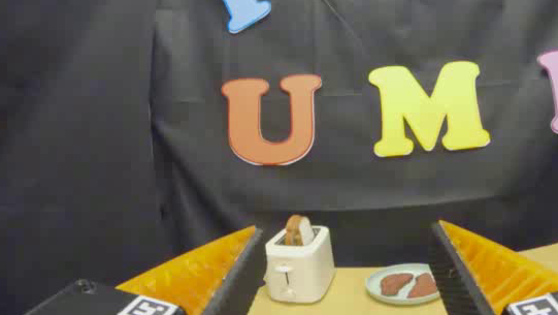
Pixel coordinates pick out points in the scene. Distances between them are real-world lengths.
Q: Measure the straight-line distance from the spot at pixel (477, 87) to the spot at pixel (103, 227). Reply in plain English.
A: Measured in 3D, the distance from the spot at pixel (477, 87) to the spot at pixel (103, 227) is 120.4 centimeters.
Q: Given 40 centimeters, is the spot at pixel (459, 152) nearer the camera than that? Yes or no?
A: No.
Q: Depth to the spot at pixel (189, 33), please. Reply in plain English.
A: Seen from the camera, the spot at pixel (189, 33) lies at a depth of 107.3 centimeters.
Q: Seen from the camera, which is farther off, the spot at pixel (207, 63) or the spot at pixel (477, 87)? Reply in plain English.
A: Of the spot at pixel (207, 63) and the spot at pixel (477, 87), the one farther from the camera is the spot at pixel (207, 63).
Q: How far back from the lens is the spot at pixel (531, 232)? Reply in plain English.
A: Seen from the camera, the spot at pixel (531, 232) lies at a depth of 82.1 centimeters.
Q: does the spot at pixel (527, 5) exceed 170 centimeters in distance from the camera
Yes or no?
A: No.
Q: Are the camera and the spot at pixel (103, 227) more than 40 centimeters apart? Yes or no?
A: Yes.
